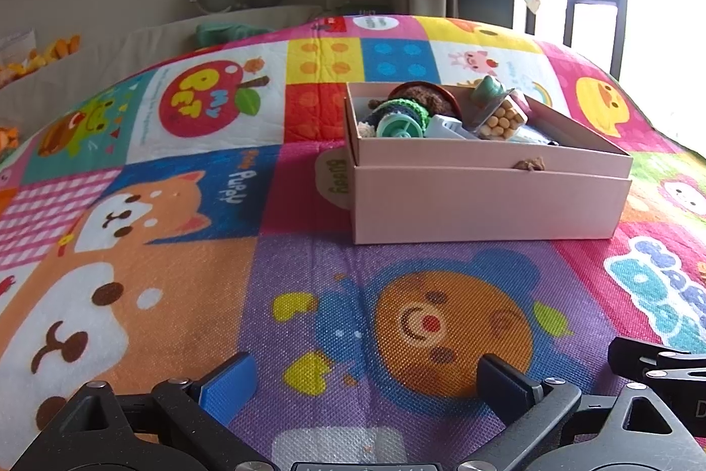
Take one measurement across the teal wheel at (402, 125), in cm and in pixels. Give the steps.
True size ≈ 2.8 cm
Edge pixels: (377, 125), (419, 125)
Apparent size = 419 − 377 = 42 px
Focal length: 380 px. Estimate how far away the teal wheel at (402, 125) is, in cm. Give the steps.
Depth = focal length × true size ÷ apparent size = 380 × 2.8 ÷ 42 = 25.3 cm
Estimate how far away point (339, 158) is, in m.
0.353
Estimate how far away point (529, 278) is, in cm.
20.8
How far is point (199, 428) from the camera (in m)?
0.073
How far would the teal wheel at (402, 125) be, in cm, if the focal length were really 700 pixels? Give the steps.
Depth = focal length × true size ÷ apparent size = 700 × 2.8 ÷ 42 = 46.7 cm
